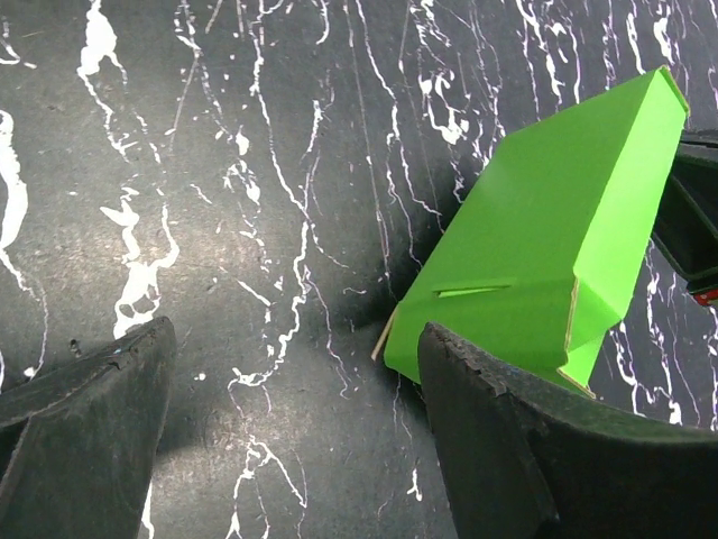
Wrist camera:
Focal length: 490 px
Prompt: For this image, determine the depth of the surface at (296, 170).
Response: The depth is 23 centimetres.

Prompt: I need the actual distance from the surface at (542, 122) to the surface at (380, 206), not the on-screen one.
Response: Around 9 centimetres, point to point.

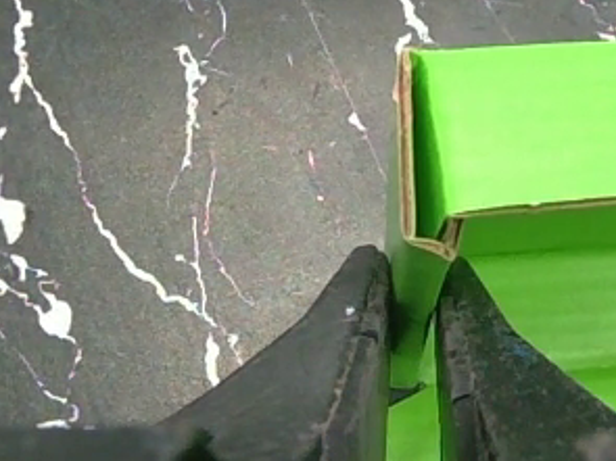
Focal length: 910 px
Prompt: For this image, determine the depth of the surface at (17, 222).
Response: The depth is 18 centimetres.

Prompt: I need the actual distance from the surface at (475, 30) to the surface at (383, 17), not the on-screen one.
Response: Around 2 centimetres, point to point.

